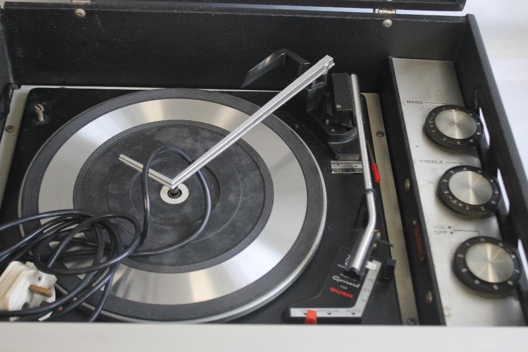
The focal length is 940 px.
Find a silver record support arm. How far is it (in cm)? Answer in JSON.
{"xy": [239, 128], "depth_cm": 82.3}
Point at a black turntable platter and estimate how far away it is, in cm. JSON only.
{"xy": [239, 188], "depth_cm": 82.4}
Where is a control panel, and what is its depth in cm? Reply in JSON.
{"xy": [456, 198], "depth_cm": 79.4}
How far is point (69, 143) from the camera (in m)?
0.843
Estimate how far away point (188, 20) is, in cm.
88.8
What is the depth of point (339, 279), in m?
0.776
